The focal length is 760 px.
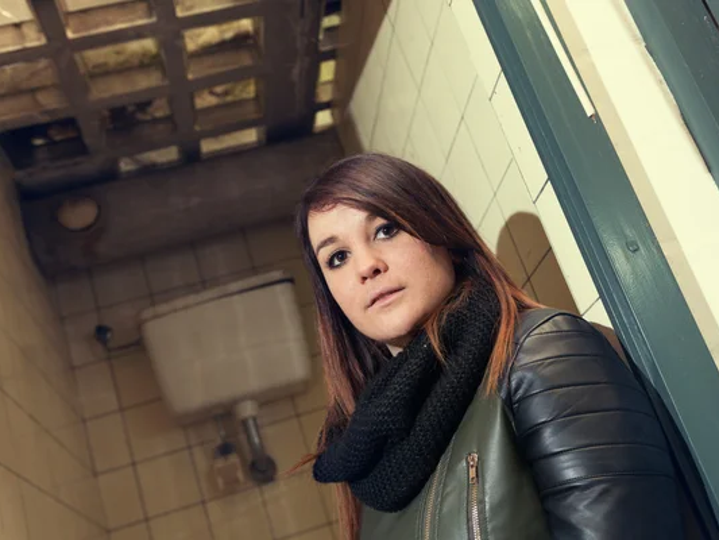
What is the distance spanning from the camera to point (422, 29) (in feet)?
5.12

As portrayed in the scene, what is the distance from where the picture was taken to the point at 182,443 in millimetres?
2356

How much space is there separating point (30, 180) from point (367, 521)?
5.40 ft

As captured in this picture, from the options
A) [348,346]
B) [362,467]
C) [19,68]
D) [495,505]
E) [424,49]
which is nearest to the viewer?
[495,505]

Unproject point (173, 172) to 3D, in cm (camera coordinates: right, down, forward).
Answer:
(-59, -31, 243)

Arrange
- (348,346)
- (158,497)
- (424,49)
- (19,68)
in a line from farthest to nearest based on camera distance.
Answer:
(158,497)
(19,68)
(424,49)
(348,346)

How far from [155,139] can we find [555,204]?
153 centimetres

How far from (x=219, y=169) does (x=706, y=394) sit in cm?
183

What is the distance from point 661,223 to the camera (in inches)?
38.1

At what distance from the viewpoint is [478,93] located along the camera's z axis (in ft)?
4.31

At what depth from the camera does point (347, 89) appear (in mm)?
2332

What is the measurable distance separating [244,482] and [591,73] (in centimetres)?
169

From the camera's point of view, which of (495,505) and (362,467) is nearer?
(495,505)

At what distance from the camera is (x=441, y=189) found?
1.15m

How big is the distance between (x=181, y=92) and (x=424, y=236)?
129cm

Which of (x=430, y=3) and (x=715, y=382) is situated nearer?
(x=715, y=382)

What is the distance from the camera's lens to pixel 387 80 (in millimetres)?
1927

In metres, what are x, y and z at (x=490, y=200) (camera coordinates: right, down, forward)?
(0.24, -0.13, 1.38)

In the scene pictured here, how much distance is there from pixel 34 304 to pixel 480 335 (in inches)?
63.1

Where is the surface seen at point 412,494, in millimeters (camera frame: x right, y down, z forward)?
(70, 299, 1018)

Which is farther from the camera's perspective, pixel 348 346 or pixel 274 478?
pixel 274 478

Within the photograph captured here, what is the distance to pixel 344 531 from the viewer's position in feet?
4.25

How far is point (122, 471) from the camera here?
7.56ft
